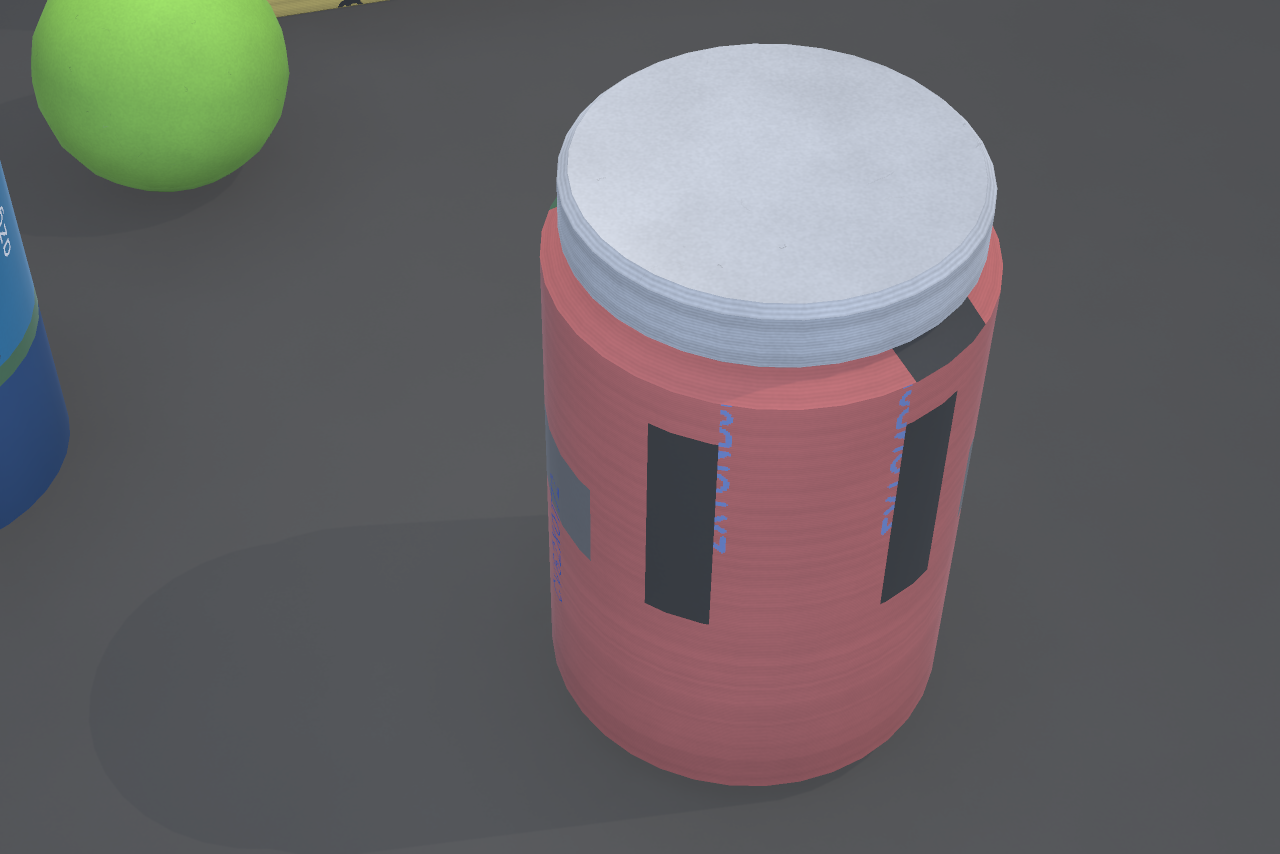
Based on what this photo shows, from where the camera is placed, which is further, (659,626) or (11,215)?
(11,215)

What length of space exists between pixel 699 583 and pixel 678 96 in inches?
3.67

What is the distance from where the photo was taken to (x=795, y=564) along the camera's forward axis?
383 mm

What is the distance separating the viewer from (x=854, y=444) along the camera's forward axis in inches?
14.27

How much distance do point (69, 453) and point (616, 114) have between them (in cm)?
20.2

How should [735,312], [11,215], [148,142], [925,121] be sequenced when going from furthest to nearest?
[148,142] → [11,215] → [925,121] → [735,312]

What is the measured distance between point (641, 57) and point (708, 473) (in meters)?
0.29

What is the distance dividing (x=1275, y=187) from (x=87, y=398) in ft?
1.12

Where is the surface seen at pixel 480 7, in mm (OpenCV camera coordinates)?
(-52, -136, 653)

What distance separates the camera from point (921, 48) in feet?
2.10

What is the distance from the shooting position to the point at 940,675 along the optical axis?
1.519 feet

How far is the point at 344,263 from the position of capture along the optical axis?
1.846 ft

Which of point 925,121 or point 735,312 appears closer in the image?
point 735,312

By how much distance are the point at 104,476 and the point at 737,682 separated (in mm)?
185

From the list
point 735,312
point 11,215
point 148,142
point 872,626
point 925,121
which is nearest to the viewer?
point 735,312

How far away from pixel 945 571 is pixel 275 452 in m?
0.18

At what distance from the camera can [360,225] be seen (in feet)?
1.88

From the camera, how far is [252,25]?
0.55 m

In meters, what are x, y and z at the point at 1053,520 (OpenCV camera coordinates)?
(0.102, 0.023, 0.497)

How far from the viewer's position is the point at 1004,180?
0.59m

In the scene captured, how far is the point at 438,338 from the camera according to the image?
21.31 inches

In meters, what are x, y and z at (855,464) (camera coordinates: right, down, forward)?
(0.039, 0.007, 0.367)

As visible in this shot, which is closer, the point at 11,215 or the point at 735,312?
the point at 735,312
